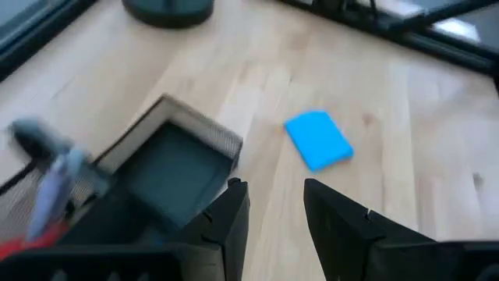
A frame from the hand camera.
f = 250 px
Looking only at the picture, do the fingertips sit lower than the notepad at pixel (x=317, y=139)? yes
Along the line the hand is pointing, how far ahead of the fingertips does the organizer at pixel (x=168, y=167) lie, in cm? 16.2 centimetres
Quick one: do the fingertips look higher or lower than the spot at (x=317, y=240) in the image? higher
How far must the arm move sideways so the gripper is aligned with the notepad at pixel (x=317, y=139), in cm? 7.7 centimetres to the right
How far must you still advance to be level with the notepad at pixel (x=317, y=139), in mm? 223 millimetres
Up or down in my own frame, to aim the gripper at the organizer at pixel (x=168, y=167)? down
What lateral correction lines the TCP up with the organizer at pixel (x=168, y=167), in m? 0.105 metres to the left
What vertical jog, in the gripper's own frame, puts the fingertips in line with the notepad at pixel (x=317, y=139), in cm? 5.5 centimetres down
